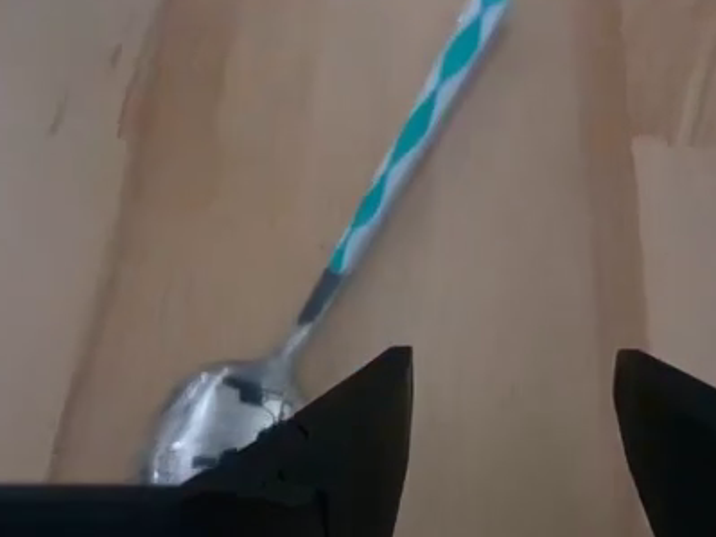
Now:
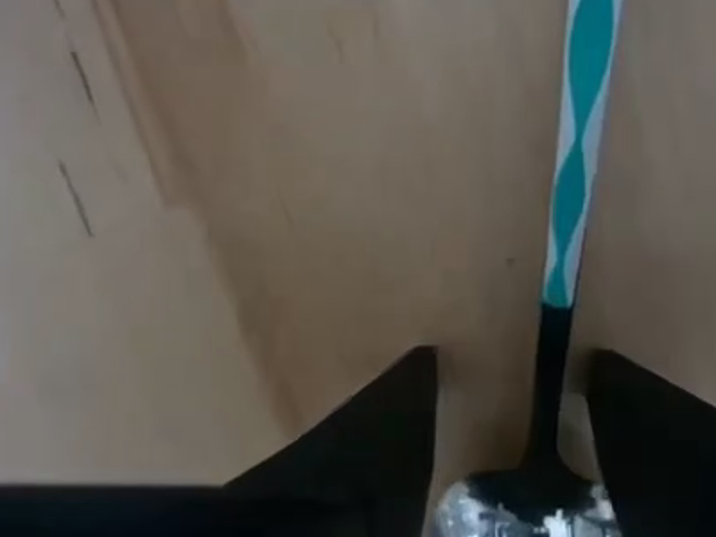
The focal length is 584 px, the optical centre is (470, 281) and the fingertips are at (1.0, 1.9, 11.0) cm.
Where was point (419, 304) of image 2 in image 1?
[246, 257]
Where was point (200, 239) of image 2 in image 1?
[124, 164]
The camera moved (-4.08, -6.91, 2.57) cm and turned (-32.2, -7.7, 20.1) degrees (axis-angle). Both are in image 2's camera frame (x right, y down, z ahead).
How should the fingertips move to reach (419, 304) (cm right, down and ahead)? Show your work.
In image 1: (246, 257)
Lens distortion: small
With the camera's turn undone = (246, 257) rotated by (32.2, 7.7, -20.1) degrees = (248, -20)
Parallax in y = -20 − 304 = -324 px
Pixels from centre = -20 − 281 = -301 px
Depth = (focal length × move down − pixels from centre × move ahead) ÷ parallax = (584 × (-6.91) − (-301) × 2.57) ÷ (-324) = (-4035.44 − (-773.57)) ÷ (-324) = -3261.87 ÷ (-324) = 10.1 cm
Right of the camera = (x − centre x) × depth ÷ focal length = (419 − 470) × 10.1 ÷ 584 = -0.9 cm
Down from the camera = (y − centre y) × depth ÷ focal length = (304 − 281) × 10.1 ÷ 584 = 0.4 cm
From the fingertips = (right, down, depth) − fingertips = (-0.9, 0.4, 10.1) − (1.0, 1.9, 11.0) = (-1.9, -1.5, -0.9) cm
Is that point where the fingertips would close? maybe
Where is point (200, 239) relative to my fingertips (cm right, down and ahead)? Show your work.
In image 1: (124, 164)
Lens distortion: small
With the camera's turn undone = (124, 164) rotated by (32.2, 7.7, -20.1) degrees = (70, -75)
Parallax in y = -75 − 239 = -314 px
Pixels from centre = -75 − 281 = -356 px
Depth = (focal length × move down − pixels from centre × move ahead) ÷ parallax = (584 × (-6.91) − (-356) × 2.57) ÷ (-314) = (-4035.44 − (-914.92)) ÷ (-314) = -3120.52 ÷ (-314) = 9.9 cm
Right of the camera = (x − centre x) × depth ÷ focal length = (200 − 470) × 9.9 ÷ 584 = -4.6 cm
Down from the camera = (y − centre y) × depth ÷ focal length = (239 − 281) × 9.9 ÷ 584 = -0.7 cm
From the fingertips = (right, down, depth) − fingertips = (-4.6, -0.7, 9.9) − (1.0, 1.9, 11.0) = (-5.6, -2.6, -1.1) cm
Is that point where the fingertips would close? no
